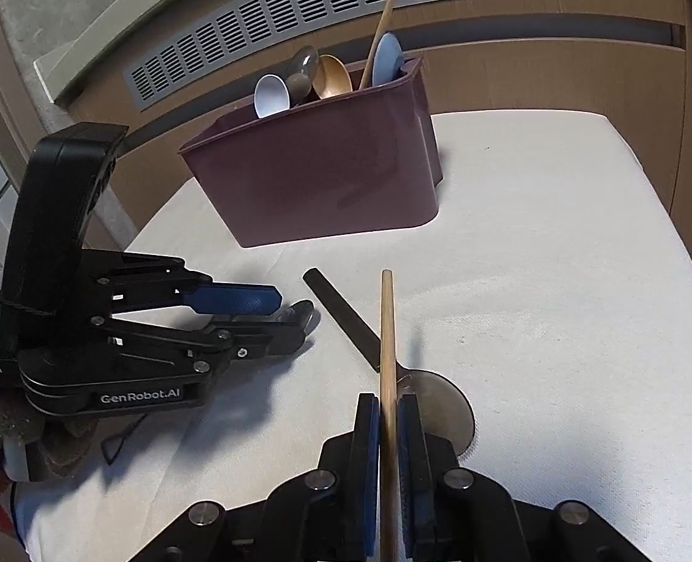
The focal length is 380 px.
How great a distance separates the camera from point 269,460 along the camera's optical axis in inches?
6.58

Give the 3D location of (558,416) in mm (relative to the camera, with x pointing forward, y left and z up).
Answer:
(132, -88, -56)

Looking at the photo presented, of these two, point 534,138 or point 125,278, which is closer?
point 125,278

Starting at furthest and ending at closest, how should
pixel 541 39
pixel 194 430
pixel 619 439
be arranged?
pixel 541 39
pixel 194 430
pixel 619 439

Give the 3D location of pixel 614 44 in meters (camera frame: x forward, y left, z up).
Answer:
(0.259, -0.267, 0.258)

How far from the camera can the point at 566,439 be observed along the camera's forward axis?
0.124 m

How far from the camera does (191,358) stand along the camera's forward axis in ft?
0.468

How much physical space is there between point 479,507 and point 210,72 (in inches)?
21.49

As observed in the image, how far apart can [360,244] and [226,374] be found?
0.127 metres

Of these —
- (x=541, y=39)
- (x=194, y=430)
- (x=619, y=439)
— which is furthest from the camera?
(x=541, y=39)

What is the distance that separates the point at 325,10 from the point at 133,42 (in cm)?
31.3

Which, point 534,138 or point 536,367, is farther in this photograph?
point 534,138

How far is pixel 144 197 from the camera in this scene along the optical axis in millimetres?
649

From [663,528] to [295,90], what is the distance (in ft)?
1.118

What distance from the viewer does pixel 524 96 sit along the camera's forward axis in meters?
0.349

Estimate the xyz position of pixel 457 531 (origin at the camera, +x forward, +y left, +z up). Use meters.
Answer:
(0.059, -0.021, -0.049)

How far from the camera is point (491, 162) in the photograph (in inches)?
11.62

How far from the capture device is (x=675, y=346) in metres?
0.128

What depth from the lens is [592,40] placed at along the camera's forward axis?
0.270 m

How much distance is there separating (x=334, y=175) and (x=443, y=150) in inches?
5.58

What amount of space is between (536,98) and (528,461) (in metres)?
0.378

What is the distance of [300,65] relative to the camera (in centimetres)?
25.7
